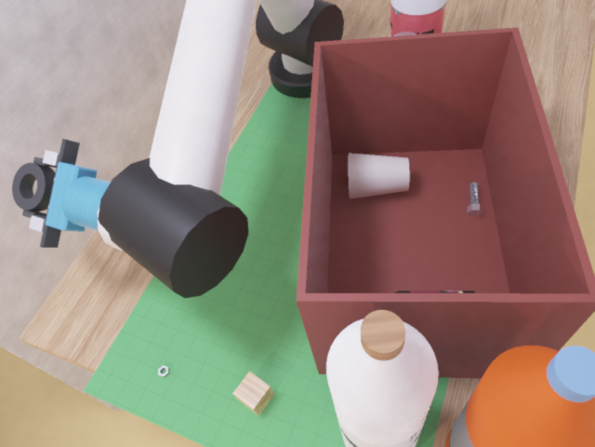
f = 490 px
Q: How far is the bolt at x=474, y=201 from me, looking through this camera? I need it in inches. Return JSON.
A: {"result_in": 28.3}
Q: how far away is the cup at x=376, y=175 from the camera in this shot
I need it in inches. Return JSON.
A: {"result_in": 28.2}
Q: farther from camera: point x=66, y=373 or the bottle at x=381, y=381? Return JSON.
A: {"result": "point x=66, y=373"}
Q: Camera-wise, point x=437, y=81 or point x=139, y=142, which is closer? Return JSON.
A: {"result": "point x=437, y=81"}
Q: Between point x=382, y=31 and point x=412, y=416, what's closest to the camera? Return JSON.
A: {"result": "point x=412, y=416"}
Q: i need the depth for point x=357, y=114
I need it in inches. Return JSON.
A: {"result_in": 29.4}
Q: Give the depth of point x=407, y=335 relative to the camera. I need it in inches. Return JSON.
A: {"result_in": 14.1}
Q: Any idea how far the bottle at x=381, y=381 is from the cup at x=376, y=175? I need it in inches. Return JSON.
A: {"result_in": 16.5}
